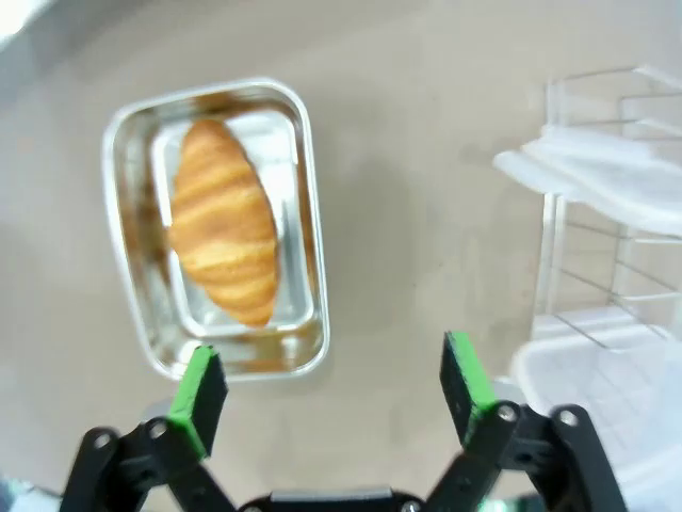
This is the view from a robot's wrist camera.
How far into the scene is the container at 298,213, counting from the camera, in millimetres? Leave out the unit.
277
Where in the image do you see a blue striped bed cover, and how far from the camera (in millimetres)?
Not in the image.
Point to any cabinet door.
No cabinet door in this image.
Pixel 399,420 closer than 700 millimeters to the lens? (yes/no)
Yes.
